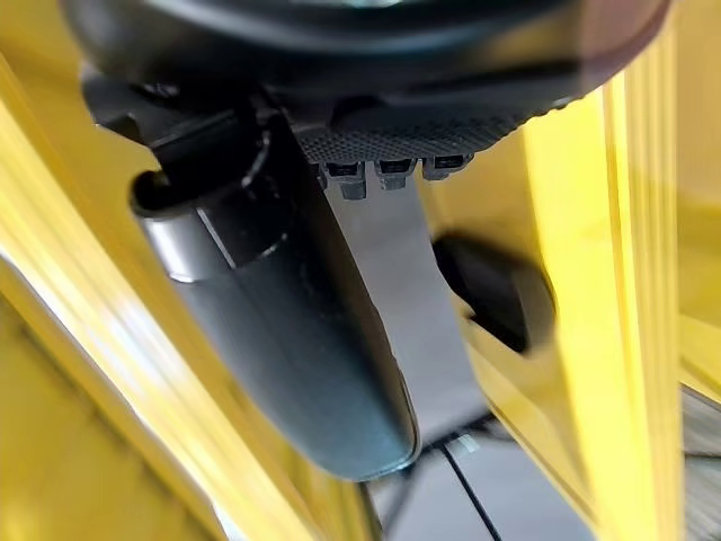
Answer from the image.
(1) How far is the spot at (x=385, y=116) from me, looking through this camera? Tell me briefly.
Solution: About 64 mm from the camera.
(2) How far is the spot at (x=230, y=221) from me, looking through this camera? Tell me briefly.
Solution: About 47 mm from the camera.
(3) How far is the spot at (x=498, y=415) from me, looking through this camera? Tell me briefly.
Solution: About 721 mm from the camera.
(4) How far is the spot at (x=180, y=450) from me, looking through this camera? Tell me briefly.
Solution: About 267 mm from the camera.
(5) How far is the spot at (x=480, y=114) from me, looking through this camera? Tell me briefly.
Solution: About 68 mm from the camera.
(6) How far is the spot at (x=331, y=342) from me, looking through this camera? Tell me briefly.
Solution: About 58 mm from the camera.
